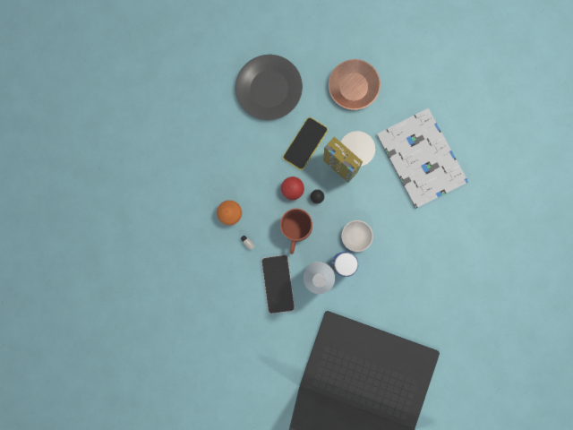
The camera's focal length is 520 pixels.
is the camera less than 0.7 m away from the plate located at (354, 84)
no
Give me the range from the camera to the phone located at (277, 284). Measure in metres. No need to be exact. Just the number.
1.4
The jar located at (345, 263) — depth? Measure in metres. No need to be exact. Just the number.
1.3
